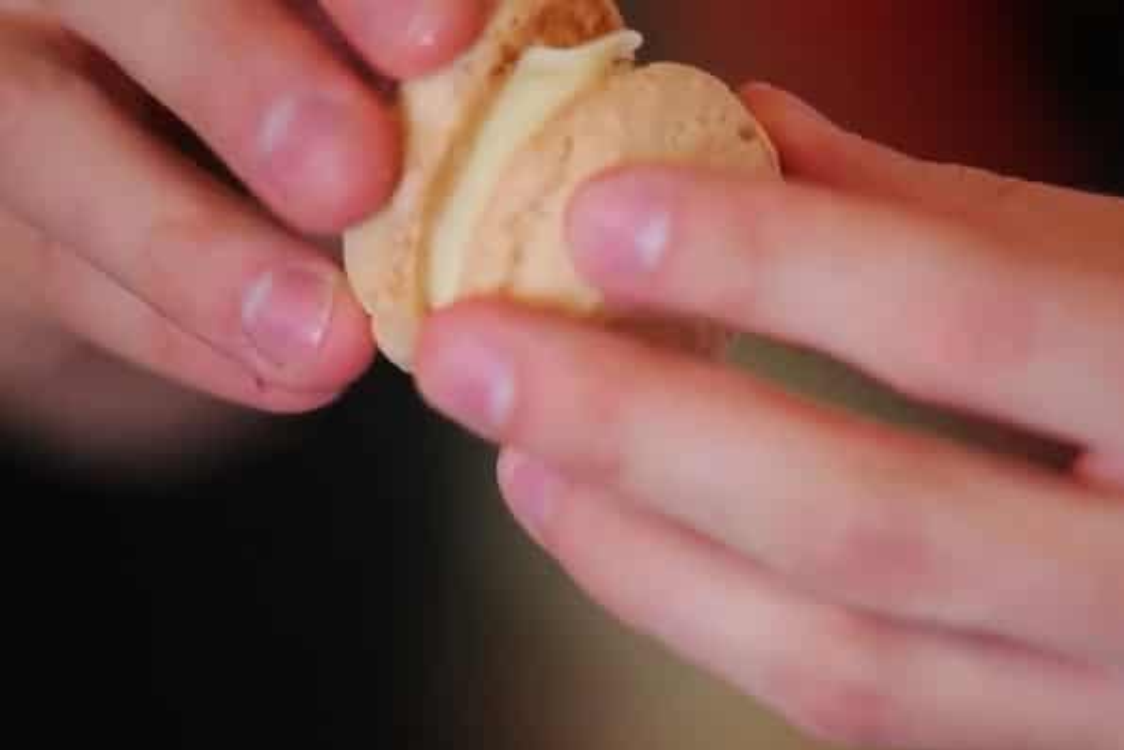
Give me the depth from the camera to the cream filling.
Approximately 0.263 m.
